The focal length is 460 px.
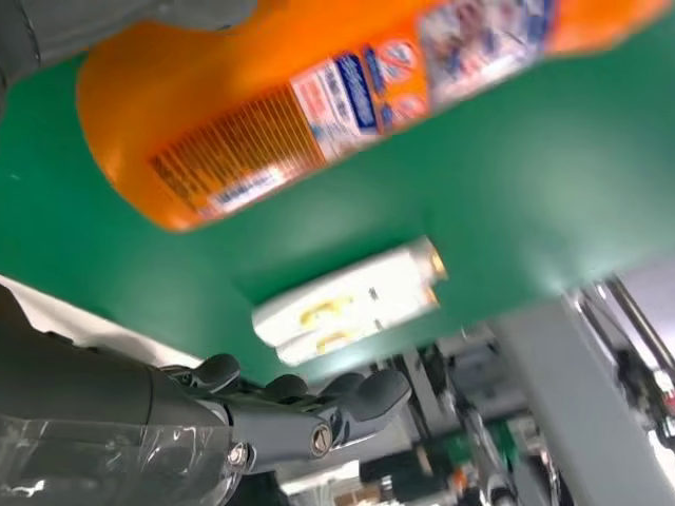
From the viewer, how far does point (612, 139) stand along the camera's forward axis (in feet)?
1.097

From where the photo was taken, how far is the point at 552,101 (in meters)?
0.287

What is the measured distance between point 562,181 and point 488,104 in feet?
0.419

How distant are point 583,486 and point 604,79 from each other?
892 millimetres

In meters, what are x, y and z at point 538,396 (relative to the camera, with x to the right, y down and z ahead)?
(0.421, 0.304, 0.987)

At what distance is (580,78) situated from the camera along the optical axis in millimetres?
277

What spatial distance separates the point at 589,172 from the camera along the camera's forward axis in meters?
0.363

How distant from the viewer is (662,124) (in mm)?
335

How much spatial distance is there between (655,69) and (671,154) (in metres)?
0.111

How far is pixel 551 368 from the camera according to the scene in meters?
0.998

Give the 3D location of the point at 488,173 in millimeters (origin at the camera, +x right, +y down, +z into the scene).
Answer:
(106, -56, 331)

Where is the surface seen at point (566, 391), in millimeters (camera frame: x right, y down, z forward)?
(472, 288, 975)

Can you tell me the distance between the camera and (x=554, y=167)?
0.345 meters

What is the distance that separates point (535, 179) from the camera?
353 mm

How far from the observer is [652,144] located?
352 millimetres
